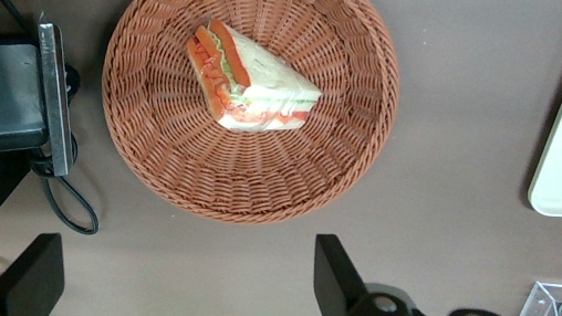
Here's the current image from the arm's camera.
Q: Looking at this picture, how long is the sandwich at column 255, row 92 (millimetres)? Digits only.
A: 138
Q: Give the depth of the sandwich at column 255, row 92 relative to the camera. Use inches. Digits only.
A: 13.5
